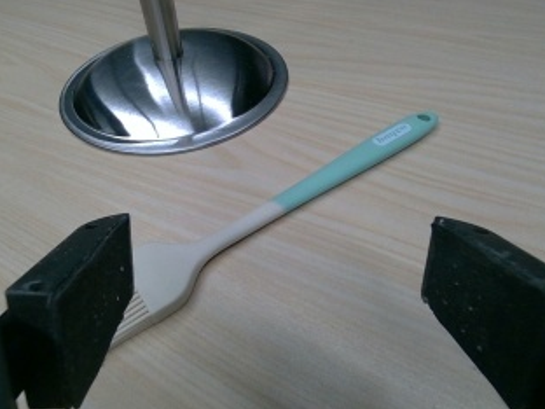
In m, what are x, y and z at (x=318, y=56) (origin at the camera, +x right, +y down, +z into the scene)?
(0.030, -0.099, 0.258)

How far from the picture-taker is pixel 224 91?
223mm

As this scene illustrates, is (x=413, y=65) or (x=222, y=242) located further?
(x=413, y=65)

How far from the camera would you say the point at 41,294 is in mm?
57

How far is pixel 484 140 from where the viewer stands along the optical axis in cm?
20.0

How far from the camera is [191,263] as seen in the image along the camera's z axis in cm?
15.0

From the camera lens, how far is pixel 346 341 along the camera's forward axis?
13.2 centimetres

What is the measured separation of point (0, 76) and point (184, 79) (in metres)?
0.142

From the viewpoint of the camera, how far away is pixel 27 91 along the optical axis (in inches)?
9.42

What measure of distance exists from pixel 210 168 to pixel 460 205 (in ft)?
0.379

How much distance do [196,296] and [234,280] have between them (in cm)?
1.6

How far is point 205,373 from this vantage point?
12.4 centimetres

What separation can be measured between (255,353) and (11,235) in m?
0.123

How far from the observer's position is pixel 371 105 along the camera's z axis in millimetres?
221

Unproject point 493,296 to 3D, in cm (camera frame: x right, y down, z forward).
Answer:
(4.2, 1.8, 7.6)

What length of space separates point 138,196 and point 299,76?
0.130 meters

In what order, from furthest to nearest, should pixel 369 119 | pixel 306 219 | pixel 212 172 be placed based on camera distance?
1. pixel 369 119
2. pixel 212 172
3. pixel 306 219

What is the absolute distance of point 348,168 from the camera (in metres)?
0.183

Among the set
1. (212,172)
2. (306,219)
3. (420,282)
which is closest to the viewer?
(420,282)

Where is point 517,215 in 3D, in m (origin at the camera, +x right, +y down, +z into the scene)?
(0.103, 0.005, 0.168)

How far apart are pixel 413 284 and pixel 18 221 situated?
0.174 meters

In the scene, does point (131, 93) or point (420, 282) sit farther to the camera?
point (131, 93)

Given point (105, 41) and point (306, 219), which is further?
point (105, 41)
